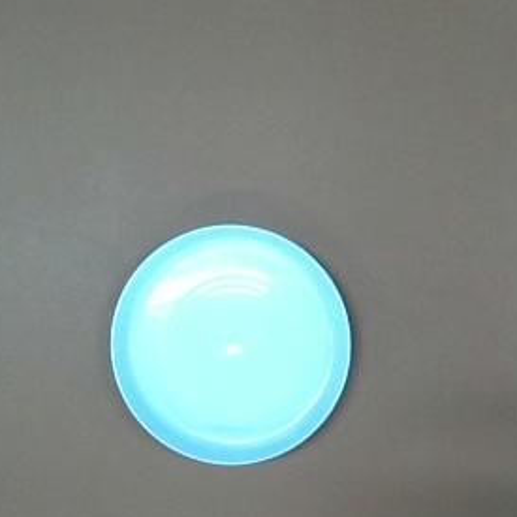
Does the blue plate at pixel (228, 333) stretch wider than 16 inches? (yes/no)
no
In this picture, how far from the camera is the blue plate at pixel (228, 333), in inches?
22.6
